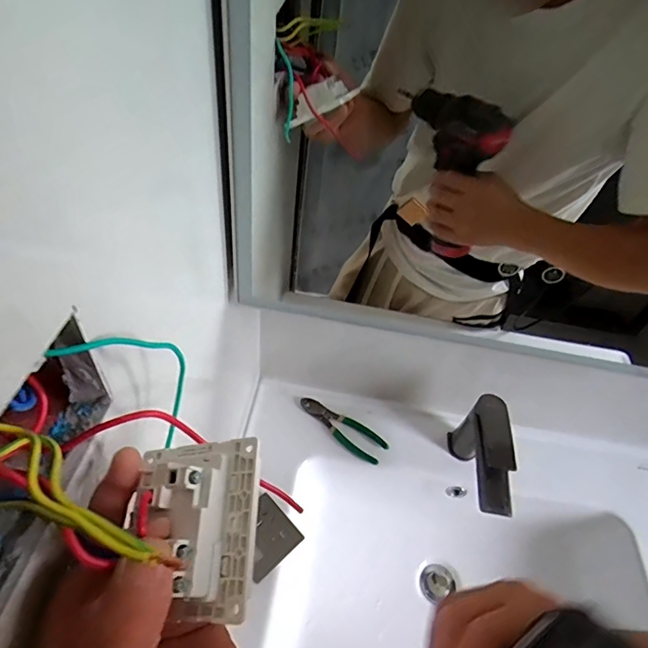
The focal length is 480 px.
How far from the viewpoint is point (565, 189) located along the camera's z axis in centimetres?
78.8

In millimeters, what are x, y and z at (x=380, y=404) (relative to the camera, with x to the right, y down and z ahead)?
(95, 135, 806)

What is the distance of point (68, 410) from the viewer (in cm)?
24.7

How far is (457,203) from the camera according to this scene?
0.63m

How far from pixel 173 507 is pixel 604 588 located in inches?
29.48

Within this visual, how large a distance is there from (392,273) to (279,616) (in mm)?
629

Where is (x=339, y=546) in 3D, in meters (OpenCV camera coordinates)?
(0.024, 0.349, 0.749)

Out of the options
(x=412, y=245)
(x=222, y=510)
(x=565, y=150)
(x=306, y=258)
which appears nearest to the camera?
(x=222, y=510)

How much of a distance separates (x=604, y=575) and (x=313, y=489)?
1.482ft

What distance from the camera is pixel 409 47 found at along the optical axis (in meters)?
0.70

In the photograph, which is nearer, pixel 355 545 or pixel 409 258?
pixel 355 545

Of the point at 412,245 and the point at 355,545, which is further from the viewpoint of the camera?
the point at 412,245

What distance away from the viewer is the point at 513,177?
0.85m

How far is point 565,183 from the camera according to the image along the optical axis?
77.7cm

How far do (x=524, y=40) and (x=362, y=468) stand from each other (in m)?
0.65

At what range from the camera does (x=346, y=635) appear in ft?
2.30

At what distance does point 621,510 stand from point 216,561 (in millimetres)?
802

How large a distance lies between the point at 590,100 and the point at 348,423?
558 mm

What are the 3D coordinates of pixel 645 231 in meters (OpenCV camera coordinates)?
(0.413, -0.119, 0.615)

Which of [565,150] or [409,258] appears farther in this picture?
[409,258]

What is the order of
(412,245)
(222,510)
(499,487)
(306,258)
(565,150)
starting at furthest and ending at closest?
(306,258)
(412,245)
(565,150)
(499,487)
(222,510)

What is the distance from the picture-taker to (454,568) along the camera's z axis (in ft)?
2.48

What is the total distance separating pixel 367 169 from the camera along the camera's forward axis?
1.54m
